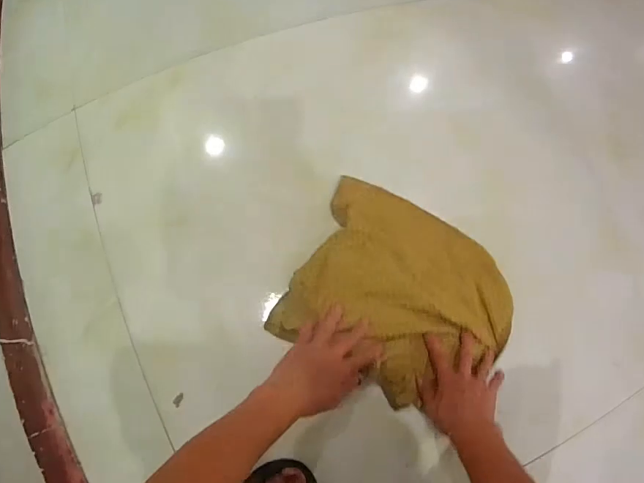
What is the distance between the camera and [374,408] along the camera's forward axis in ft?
1.905

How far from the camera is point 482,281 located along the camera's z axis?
2.023 feet

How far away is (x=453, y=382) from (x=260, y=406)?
0.792 feet

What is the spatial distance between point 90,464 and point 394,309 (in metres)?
0.500

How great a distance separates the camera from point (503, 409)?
591 mm

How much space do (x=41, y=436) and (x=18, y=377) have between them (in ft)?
0.283

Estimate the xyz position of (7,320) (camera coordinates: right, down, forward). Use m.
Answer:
(-0.443, 0.098, 0.512)

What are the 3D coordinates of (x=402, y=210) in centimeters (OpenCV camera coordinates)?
(11.4, -4.6, 63.6)

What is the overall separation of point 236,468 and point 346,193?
1.277 ft

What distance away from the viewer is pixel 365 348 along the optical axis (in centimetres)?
56.0

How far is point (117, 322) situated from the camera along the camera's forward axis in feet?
1.909

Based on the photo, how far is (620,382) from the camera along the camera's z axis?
0.602m

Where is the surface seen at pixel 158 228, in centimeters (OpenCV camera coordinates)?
(-23.1, -2.1, 60.6)

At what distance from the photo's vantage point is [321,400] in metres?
0.478

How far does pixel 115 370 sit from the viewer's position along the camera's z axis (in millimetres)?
565

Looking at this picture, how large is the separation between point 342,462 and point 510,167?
1.718 ft

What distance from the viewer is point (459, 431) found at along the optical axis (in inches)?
17.86
